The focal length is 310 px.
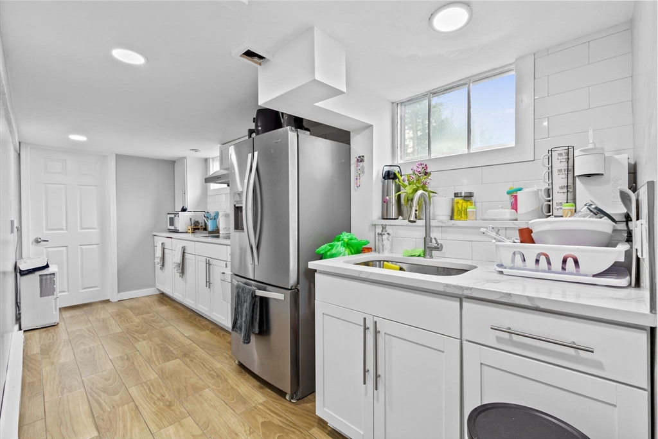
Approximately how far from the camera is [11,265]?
2.84 m

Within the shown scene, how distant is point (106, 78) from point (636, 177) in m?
3.08

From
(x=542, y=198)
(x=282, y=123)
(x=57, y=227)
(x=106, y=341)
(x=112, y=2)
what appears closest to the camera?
(x=112, y=2)

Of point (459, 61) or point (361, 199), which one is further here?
point (361, 199)

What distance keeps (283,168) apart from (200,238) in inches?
82.7

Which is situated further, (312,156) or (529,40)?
(312,156)

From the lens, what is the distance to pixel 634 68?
1324 millimetres

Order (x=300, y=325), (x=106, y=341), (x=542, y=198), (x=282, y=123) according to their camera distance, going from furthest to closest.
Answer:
(x=106, y=341), (x=282, y=123), (x=300, y=325), (x=542, y=198)

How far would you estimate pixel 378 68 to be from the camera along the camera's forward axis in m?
1.92

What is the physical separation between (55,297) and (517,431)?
467cm

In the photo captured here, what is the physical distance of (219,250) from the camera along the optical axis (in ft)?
10.5

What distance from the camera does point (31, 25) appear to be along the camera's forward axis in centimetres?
152

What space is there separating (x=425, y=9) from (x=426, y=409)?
175 cm

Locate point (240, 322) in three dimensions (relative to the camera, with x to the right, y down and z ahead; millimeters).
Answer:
(-665, 768, 2281)

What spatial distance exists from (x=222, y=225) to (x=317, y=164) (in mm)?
2295

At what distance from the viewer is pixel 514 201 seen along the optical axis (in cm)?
170

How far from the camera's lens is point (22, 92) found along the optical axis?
232 centimetres

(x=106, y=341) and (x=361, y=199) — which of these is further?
(x=106, y=341)

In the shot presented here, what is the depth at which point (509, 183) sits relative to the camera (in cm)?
183

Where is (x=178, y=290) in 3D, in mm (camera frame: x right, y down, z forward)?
(-2009, 955, 4090)

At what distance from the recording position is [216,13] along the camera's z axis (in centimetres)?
144

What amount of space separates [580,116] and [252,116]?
2.53 m

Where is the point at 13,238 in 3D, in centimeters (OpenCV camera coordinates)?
(-311, 18, 301)
